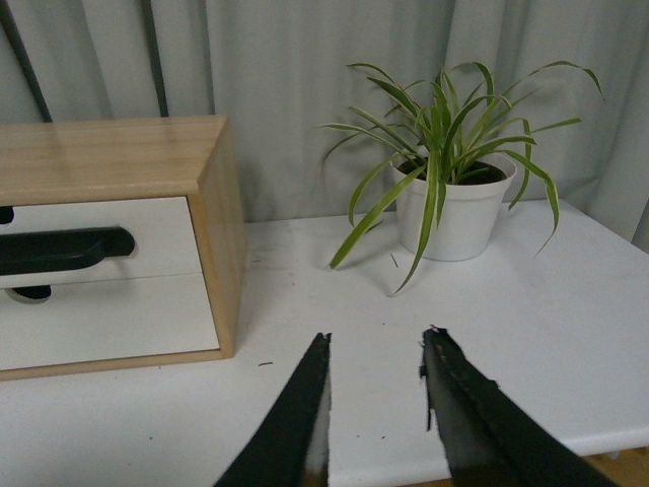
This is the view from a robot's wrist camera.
**Report the depth value at the spot at pixel x=546, y=68.
(A) 241.8 inches
(B) 52.5 inches
(C) 112.7 inches
(D) 24.5 inches**
D

**For this image, determine the depth of the cabinet at x=218, y=233.
(A) 16.5 inches
(B) 4.4 inches
(C) 10.7 inches
(D) 6.9 inches**
A

**How far away does the spot at pixel x=355, y=315 sit from the point where this was shot?
(A) 69.6 inches
(B) 20.4 inches
(C) 37.7 inches
(D) 128.4 inches**
B

**Camera-to-spot at pixel x=562, y=356 range?
(A) 35.6 inches
(B) 50.6 inches
(C) 25.0 inches
(D) 17.6 inches**
D

**Does the spot at pixel x=364, y=314 or the spot at pixel x=109, y=463 sit farther from the camera?
(A) the spot at pixel x=364, y=314
(B) the spot at pixel x=109, y=463**
A

**For the log: distance between the cabinet at x=218, y=233 and the spot at pixel x=546, y=68?
(A) 43.2 inches
(B) 22.2 inches**
B

